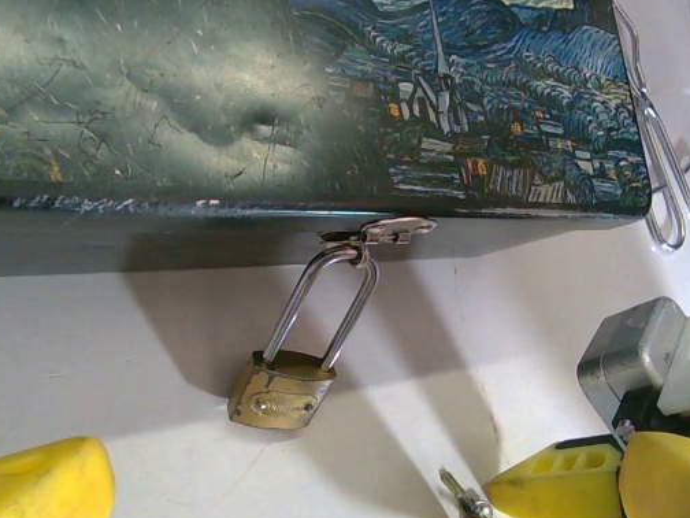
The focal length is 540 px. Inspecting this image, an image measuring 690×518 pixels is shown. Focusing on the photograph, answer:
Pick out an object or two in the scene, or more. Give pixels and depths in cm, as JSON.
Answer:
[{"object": "small brass padlock", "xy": [281, 393], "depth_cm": 17.7}, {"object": "painted box", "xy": [262, 58], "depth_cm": 11.9}]

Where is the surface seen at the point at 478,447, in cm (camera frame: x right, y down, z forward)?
(6.2, 8.7, 24.6)

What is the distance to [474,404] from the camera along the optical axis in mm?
249

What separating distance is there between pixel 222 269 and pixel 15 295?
0.210 ft

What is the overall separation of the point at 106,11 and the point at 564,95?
0.471 ft

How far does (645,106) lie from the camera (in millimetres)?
385

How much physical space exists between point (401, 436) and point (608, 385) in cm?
9.7

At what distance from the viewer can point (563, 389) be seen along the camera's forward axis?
28.5cm

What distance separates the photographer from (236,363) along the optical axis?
192mm

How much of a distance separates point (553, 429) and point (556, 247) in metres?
0.100

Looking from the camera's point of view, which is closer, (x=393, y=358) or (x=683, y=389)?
(x=683, y=389)

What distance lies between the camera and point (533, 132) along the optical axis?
0.549 feet

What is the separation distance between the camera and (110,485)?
0.096 metres

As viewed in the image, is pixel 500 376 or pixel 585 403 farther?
pixel 585 403

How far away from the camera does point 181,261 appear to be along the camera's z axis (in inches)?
6.62

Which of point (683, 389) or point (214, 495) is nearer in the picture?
point (683, 389)

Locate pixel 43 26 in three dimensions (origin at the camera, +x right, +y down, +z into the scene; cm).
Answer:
(-5.3, -4.1, 9.5)

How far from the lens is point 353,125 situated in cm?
12.9
